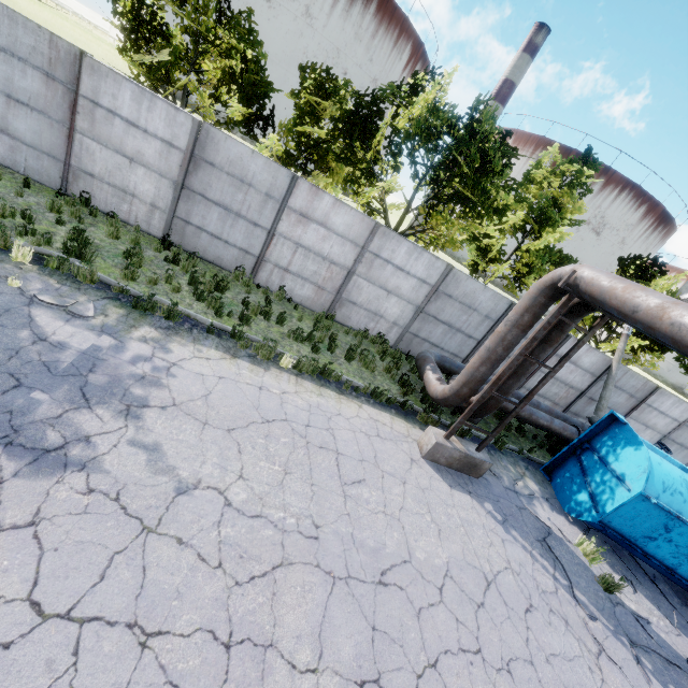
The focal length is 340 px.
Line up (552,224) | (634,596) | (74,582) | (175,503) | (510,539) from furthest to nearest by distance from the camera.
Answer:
(552,224) > (634,596) > (510,539) > (175,503) > (74,582)

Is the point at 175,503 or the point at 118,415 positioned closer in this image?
the point at 175,503

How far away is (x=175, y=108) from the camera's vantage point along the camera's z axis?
9.12 meters

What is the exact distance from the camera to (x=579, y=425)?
1314 centimetres

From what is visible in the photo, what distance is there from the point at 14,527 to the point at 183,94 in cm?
1774

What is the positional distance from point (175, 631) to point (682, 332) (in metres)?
7.06

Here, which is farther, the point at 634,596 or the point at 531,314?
the point at 634,596

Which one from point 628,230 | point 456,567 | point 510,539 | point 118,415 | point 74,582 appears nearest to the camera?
point 74,582

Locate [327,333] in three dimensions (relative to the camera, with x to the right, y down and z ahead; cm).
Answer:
(-51, -31, 1061)

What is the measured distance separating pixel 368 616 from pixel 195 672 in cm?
222

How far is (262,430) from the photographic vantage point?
6418 millimetres

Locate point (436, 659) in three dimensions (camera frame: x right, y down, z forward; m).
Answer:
(1.24, 4.22, 4.60)

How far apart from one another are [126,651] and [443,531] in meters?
5.26

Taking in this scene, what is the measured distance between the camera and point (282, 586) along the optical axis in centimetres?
438

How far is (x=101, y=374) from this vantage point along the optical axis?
564 cm

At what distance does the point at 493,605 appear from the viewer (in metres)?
5.79

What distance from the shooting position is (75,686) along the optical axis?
293 centimetres

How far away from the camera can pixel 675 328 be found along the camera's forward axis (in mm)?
4691

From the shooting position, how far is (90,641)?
10.4ft

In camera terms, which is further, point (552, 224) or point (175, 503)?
point (552, 224)

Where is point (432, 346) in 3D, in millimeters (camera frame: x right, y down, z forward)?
(3448, 104, 13375)

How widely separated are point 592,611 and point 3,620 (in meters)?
9.28

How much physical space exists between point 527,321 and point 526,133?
91231 mm
